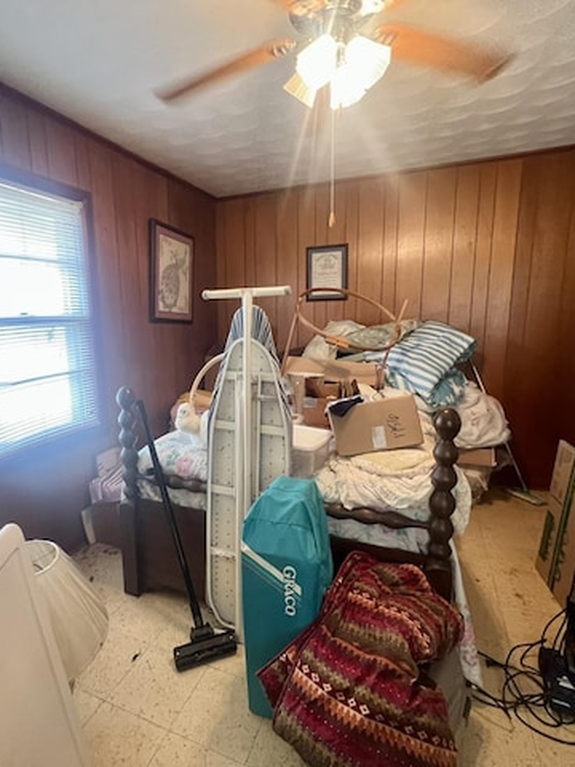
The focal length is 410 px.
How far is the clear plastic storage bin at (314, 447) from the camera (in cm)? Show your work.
Edges: (309, 426), (309, 478)
Actual size ≈ 21.0 cm
Size in pixels = 478 − 426 = 52 px
Distance = focal length × actual size ÷ size in pixels = 410 × 21.0 ÷ 52 = 165.6 cm
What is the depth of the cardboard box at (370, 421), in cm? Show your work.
Edges: (332, 431), (420, 418)
Actual size ≈ 38.0 cm
Size in pixels = √((420 − 332)² + (431 − 418)²) = 89 px
Distance = focal length × actual size ÷ size in pixels = 410 × 38.0 ÷ 89 = 175.1 cm
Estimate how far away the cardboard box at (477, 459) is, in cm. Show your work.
Edges: (457, 459), (496, 459)
Actual size ≈ 24.6 cm
Size in pixels = 496 − 457 = 39 px
Distance = focal length × actual size ÷ size in pixels = 410 × 24.6 ÷ 39 = 258.6 cm
